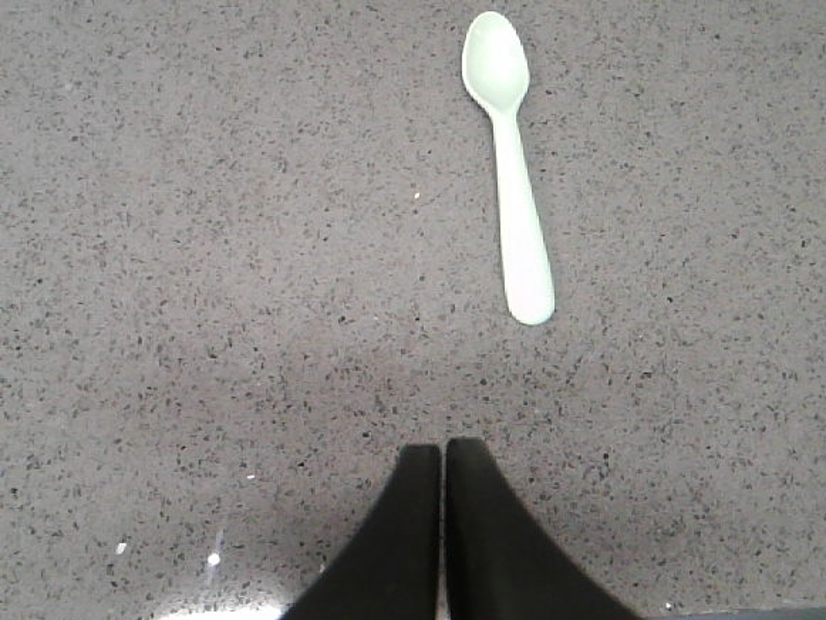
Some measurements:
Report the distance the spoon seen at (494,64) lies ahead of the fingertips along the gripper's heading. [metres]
0.260 m
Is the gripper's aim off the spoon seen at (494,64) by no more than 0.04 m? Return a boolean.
False
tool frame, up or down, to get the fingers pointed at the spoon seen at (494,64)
Up
